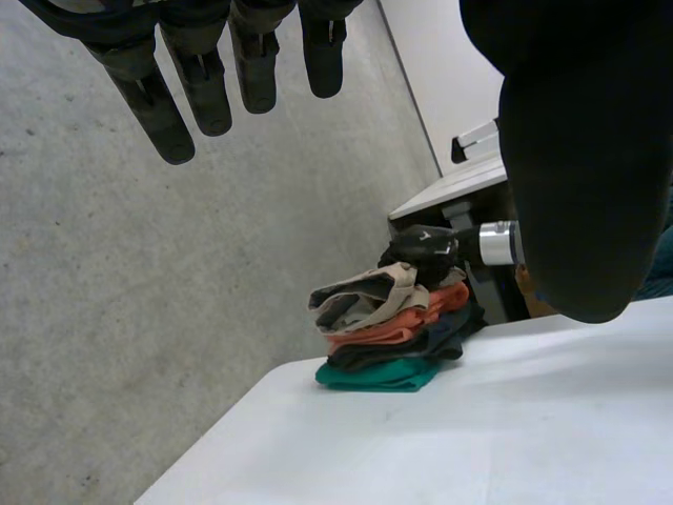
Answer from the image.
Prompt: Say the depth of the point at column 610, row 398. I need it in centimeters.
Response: 44.3 centimeters

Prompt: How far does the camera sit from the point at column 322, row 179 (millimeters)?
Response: 1401 millimeters

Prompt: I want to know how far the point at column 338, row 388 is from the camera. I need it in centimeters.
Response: 72.0 centimeters

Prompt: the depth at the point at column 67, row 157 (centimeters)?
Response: 69.1 centimeters

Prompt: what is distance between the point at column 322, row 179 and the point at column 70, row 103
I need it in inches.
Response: 31.4 inches

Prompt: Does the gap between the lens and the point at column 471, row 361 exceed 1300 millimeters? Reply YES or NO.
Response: NO

